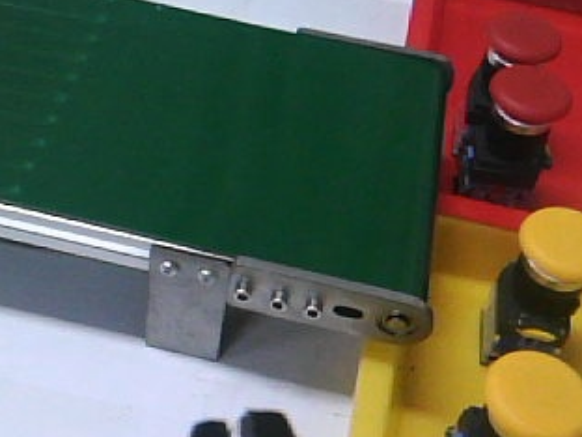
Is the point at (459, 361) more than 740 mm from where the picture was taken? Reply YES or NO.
NO
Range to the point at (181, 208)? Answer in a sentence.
The estimated depth of the point at (181, 208) from the camera is 370 mm.
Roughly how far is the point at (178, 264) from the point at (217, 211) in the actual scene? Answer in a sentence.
Between the point at (178, 264) and the point at (217, 211), the distance is 28 mm.
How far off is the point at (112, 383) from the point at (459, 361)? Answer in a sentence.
The vector from the point at (459, 361) to the point at (112, 383) has a length of 157 mm.
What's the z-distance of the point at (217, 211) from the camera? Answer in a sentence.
From the viewpoint of this photo, the point at (217, 211) is 372 mm away.
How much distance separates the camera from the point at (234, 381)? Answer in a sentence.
The range from the camera to the point at (234, 381) is 401 mm.
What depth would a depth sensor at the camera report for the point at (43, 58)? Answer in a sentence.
From the viewpoint of this photo, the point at (43, 58) is 418 mm away.
